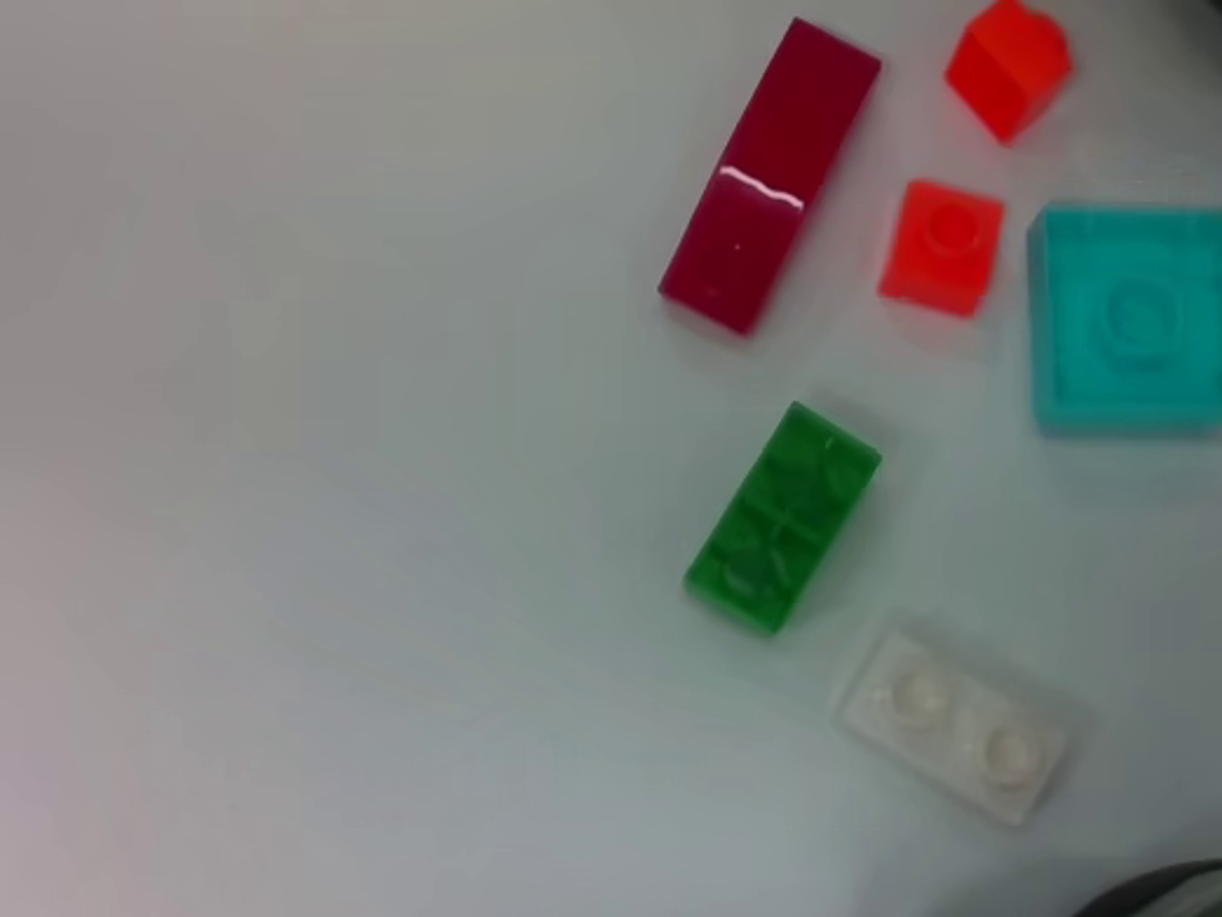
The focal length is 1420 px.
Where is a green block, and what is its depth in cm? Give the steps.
Position in the image: (789, 510)
Endpoints: (727, 612), (839, 430)
Span in the image = sqrt((839 - 727)**2 + (612 - 430)**2) = 214 px
Real span ~ 3.2 cm
Depth = focal length * real span / span in the image = 1420 * 3.2 / 214 = 21.2 cm
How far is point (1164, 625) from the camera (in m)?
0.23
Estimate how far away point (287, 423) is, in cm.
21.5
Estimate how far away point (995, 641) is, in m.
0.22
